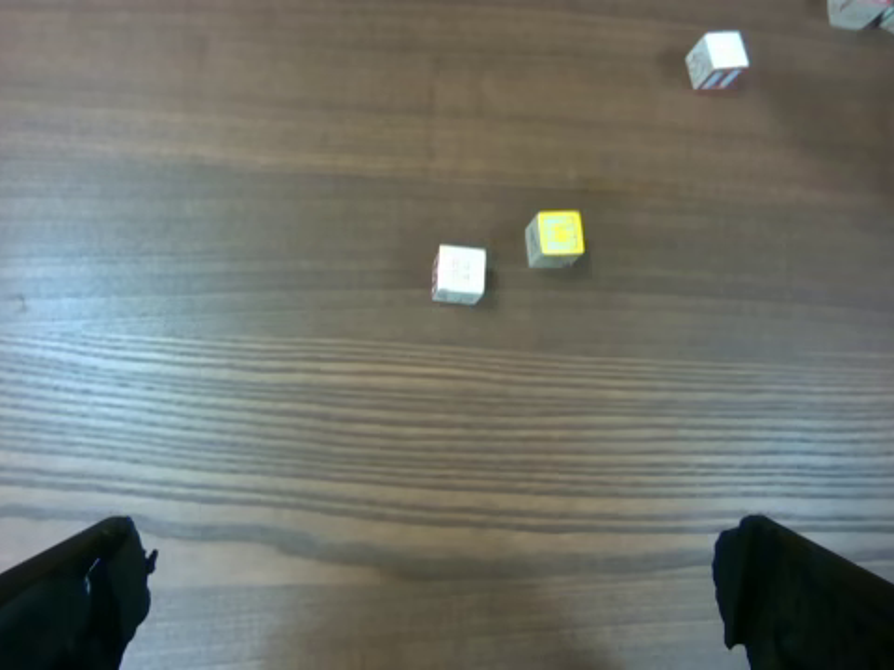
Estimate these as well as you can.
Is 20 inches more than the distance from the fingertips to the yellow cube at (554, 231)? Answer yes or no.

yes

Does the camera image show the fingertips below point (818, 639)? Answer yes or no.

no

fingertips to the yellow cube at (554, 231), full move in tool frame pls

right 2.9 inches, then down 1.6 inches, then forward 12.6 inches

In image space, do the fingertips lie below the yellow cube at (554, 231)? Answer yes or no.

yes

